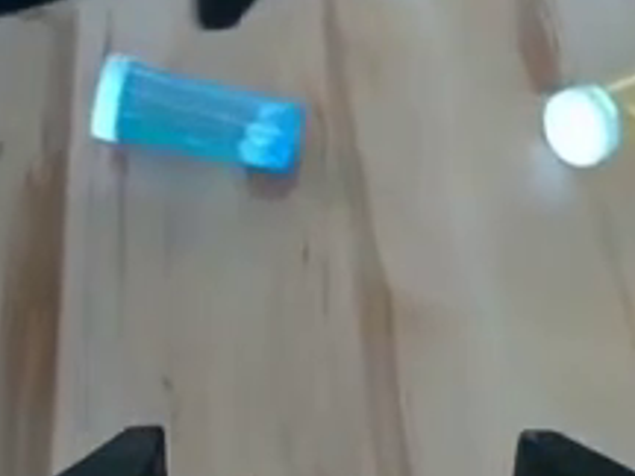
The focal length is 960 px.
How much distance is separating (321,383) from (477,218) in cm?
8.4

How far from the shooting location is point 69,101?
1.039 ft

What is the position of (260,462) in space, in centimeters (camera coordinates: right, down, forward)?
(-1.6, 6.2, 25.8)

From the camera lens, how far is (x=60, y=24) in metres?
0.335

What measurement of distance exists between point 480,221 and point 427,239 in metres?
0.021

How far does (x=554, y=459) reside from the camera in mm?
97

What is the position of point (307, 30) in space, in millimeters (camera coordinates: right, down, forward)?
(-4, -75, 356)

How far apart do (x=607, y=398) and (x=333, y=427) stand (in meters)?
0.087

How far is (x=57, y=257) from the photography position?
28.2 cm

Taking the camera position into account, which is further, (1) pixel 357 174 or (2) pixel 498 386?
(1) pixel 357 174

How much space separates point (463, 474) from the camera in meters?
0.268

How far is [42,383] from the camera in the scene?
0.259m

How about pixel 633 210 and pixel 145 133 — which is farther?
pixel 633 210

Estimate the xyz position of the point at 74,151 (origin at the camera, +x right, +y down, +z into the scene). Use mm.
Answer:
(-78, -27, 305)

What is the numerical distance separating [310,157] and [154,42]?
71 millimetres

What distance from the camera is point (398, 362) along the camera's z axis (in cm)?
28.4

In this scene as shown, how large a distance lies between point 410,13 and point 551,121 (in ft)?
0.234

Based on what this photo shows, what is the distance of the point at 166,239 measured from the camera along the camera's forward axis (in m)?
0.293

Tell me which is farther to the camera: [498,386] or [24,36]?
[24,36]

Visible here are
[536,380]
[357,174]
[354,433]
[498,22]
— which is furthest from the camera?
[498,22]

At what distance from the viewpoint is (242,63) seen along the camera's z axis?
0.341 meters

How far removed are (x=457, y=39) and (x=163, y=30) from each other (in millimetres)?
110

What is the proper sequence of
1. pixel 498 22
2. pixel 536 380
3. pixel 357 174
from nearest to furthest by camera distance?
pixel 536 380
pixel 357 174
pixel 498 22
